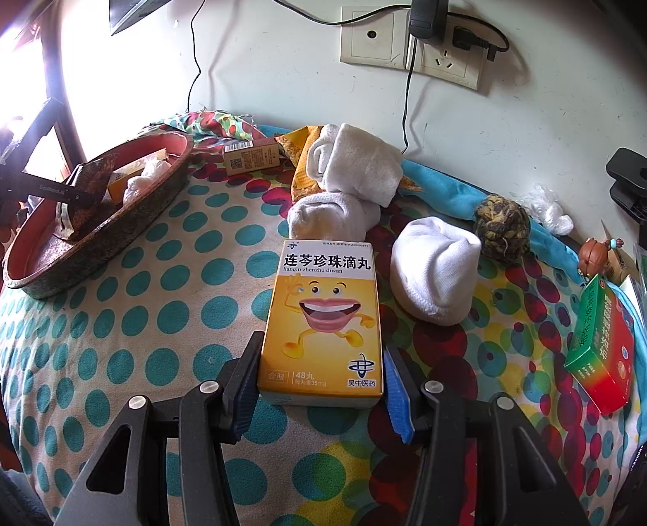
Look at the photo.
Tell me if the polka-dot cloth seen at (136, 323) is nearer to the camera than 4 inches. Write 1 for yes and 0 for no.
0
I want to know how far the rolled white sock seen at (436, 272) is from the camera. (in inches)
4.5 inches.
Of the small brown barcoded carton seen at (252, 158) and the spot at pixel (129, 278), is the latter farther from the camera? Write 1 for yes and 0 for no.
0
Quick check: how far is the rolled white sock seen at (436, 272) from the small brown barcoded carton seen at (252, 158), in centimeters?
22.7 centimeters.
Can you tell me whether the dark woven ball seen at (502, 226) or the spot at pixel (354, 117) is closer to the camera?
The dark woven ball seen at (502, 226).
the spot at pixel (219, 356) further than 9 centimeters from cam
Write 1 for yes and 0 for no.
1
